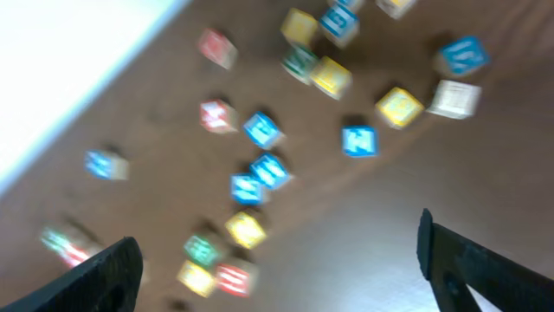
If someone pokes the left side of the soccer-ball cube at (358, 134) from the camera's perspective, does it slide closer or farther with respect to the football cube at (216, 47)? farther
For an observer opposite the camera and looking at it, does the soccer-ball cube at (358, 134) appear to the left of the yellow-bordered cube at (196, 278)? yes
Is the statement 'the football cube at (216, 47) is to the left of the gripper, as the camera sees it' true or false? true
